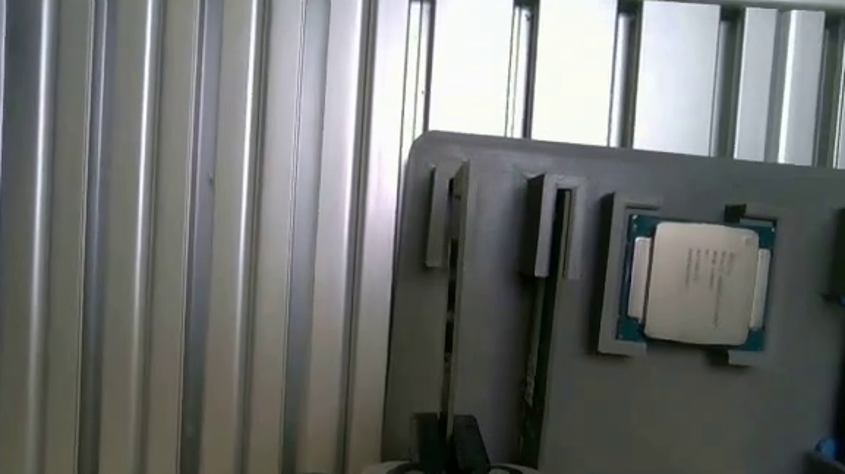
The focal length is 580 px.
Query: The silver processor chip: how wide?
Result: I'd put it at 1.5 in.
